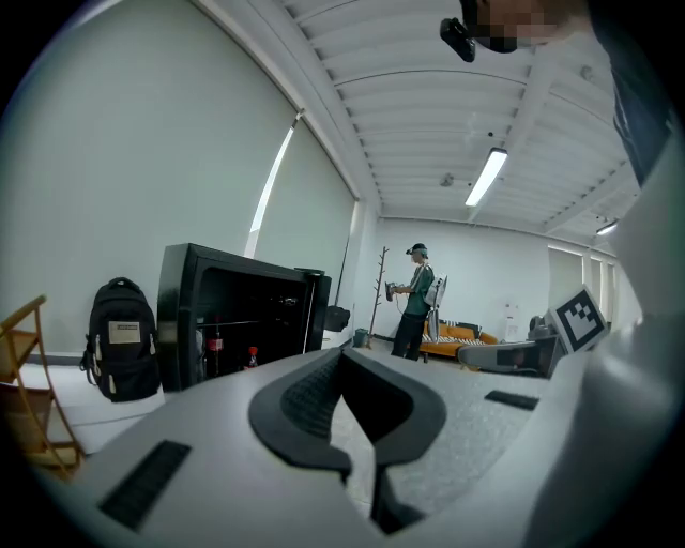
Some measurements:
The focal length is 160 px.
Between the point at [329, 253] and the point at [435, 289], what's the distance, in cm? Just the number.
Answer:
142.9
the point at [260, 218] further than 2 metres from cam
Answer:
Nope.
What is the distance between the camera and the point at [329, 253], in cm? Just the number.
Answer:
214.8
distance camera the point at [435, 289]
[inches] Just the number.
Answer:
70.6
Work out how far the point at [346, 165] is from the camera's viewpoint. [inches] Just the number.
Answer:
77.3
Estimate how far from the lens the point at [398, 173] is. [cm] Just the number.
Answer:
232.0
